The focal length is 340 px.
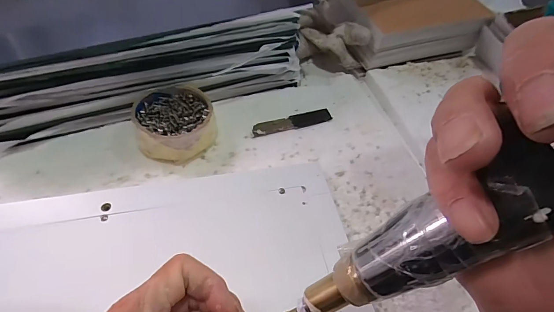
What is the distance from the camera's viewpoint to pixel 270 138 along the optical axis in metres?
0.39

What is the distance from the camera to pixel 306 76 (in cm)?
49.6

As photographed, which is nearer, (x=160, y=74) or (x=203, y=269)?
(x=203, y=269)

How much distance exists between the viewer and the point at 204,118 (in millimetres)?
353

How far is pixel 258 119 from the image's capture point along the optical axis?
1.330 feet

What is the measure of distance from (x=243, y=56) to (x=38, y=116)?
0.23 meters

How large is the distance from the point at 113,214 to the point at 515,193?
0.30m

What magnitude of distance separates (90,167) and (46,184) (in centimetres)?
4.2

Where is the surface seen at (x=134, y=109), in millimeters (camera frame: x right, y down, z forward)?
(-149, -49, 352)

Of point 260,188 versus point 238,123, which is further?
point 238,123

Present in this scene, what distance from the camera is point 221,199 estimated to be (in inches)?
13.06

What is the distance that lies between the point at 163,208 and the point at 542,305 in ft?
0.93

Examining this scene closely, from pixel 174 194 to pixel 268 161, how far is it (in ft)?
0.35

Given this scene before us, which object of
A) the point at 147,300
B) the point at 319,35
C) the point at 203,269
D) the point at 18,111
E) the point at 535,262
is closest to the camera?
the point at 535,262

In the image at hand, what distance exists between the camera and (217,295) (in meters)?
0.21

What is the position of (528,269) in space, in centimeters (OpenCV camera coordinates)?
(9.6, 4.3, 12.8)

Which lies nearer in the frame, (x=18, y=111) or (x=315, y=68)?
(x=18, y=111)

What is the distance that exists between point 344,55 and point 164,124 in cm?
27.6

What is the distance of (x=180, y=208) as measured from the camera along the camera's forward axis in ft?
1.05

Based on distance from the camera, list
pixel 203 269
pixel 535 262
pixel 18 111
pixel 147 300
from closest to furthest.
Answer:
pixel 535 262
pixel 147 300
pixel 203 269
pixel 18 111

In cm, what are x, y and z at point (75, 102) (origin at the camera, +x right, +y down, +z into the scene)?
(-21.2, -5.7, 35.2)

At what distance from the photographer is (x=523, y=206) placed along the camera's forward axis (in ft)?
0.37

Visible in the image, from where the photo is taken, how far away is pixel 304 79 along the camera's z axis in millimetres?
489
